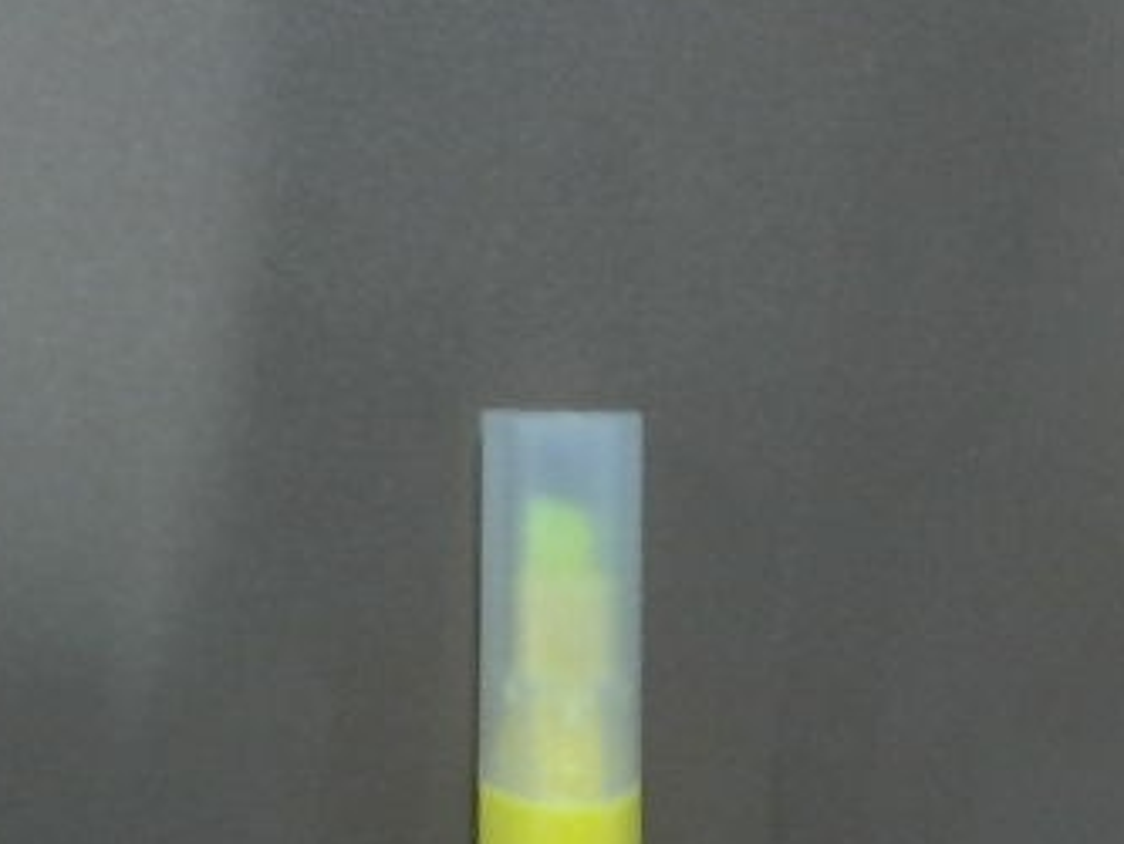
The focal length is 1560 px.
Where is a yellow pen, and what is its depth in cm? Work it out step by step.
Location: (562, 467)
Opposite edges: (480, 725), (636, 725)
Span in pixels = 636 - 480 = 156 px
Real span ≈ 1.5 cm
Depth = focal length * real span / span in pixels = 1560 * 1.5 / 156 = 15.0 cm
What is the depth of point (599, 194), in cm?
16.2
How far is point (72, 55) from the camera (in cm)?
15.7
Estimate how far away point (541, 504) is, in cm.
15.6
